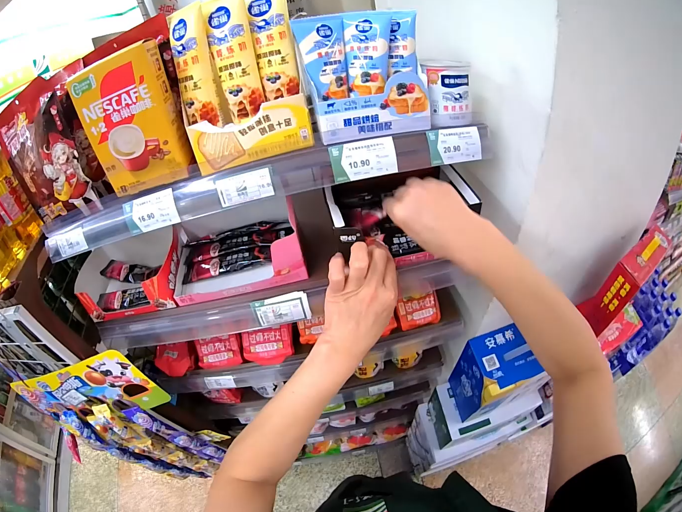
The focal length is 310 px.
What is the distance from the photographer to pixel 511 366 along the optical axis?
0.518 m

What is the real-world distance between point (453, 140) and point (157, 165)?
327mm

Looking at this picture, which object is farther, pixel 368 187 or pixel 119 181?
pixel 368 187

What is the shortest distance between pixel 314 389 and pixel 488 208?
0.359 meters

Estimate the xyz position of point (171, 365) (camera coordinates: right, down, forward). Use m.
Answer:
(-0.315, 0.210, 0.487)

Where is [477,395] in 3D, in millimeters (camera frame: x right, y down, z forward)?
(291, 292, 550)

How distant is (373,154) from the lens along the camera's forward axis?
0.308 meters

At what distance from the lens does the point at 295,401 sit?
30.3 cm

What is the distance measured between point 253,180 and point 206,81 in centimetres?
11.5

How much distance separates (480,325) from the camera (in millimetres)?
541

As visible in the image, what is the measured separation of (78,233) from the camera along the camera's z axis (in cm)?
28.6

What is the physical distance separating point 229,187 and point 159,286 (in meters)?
0.172

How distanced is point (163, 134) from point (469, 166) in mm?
444

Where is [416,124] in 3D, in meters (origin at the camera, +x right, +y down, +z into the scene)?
(0.084, -0.143, 0.308)

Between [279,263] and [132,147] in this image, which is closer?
[132,147]

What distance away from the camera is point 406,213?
0.306 meters

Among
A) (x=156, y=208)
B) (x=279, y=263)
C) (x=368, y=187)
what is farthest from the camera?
(x=368, y=187)

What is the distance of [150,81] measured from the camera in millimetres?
205

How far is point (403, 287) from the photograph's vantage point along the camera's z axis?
526mm

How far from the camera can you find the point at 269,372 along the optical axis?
0.574m

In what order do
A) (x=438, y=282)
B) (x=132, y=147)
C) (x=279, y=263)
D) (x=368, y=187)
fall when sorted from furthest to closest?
(x=438, y=282), (x=368, y=187), (x=279, y=263), (x=132, y=147)

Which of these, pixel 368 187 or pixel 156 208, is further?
pixel 368 187

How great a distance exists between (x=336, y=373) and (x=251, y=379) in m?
0.344
